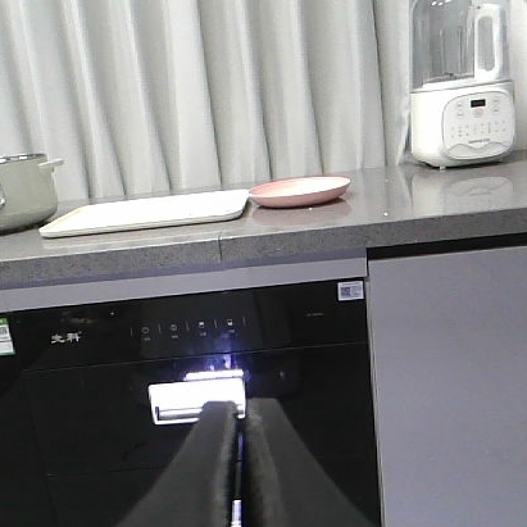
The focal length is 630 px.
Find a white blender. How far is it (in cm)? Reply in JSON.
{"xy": [463, 114], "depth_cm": 131.8}
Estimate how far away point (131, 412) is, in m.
1.107
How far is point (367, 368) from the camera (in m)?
1.057
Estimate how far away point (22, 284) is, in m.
1.040
